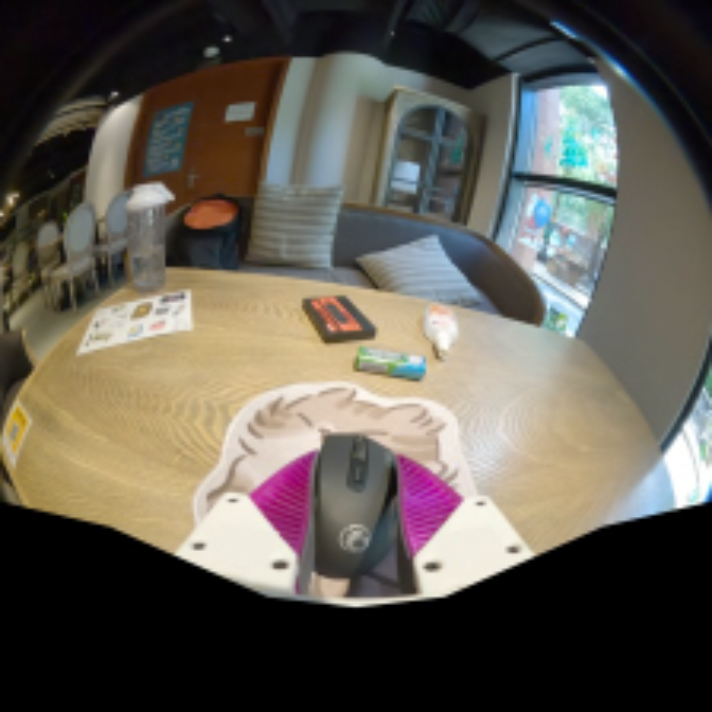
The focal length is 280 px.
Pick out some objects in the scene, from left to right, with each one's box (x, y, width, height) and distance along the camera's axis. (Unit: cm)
white sticker sheet: [76, 289, 118, 67]; 35.4 cm
clear plastic bottle: [127, 184, 48, 108]; 32.5 cm
black bag: [168, 194, 74, 76]; 101.9 cm
beige mouse pad: [194, 381, 283, 140]; 23.9 cm
striped pillow: [245, 184, 98, 83]; 119.4 cm
black red cassette tape: [302, 296, 73, 47]; 41.0 cm
striped pillow: [356, 235, 127, 70]; 119.2 cm
green battery pack: [356, 346, 70, 35]; 33.8 cm
wooden cabinet: [375, 89, 108, 133]; 172.0 cm
white glue bottle: [423, 305, 35, 54]; 43.5 cm

